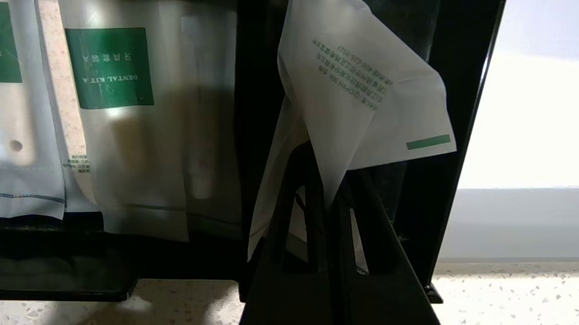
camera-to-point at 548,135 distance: 34.3 cm
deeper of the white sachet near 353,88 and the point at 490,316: the point at 490,316
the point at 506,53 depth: 31.8 cm
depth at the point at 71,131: 15.6 cm
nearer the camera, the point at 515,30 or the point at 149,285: the point at 149,285
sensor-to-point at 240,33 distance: 14.7 cm
